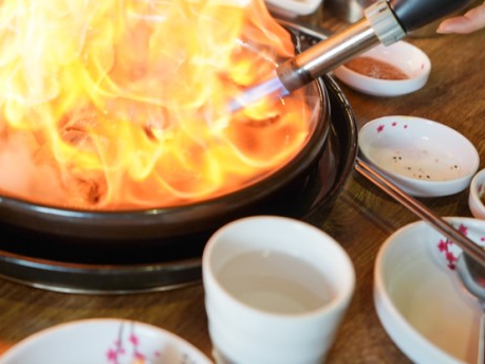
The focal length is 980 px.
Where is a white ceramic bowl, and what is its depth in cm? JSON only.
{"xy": [420, 155], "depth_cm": 71.9}
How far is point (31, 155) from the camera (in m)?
0.64
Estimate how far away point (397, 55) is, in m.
0.82
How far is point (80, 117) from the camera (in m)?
0.67
